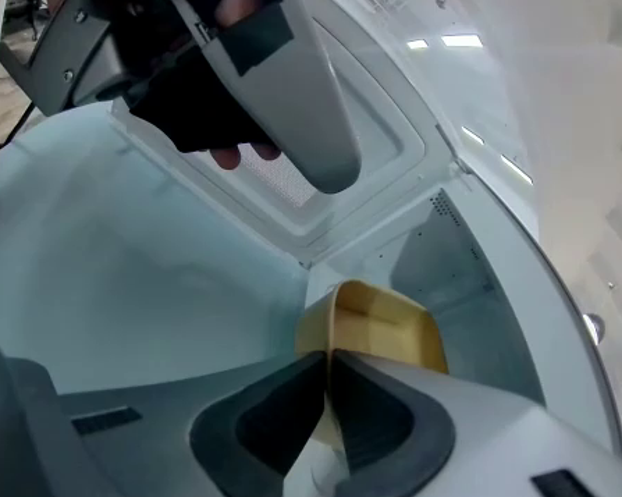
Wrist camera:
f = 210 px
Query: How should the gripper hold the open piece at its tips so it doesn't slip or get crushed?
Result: Pinch it by its rim with a firm but gentle grip and keep it steady while moving.
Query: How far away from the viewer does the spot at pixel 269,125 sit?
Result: 7 cm.
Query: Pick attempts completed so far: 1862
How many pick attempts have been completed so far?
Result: So far, 1862 pick attempts have been completed.
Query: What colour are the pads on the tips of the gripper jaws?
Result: The pads on the jaw tips are black.
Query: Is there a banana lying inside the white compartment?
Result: No, there is no banana in the compartment.
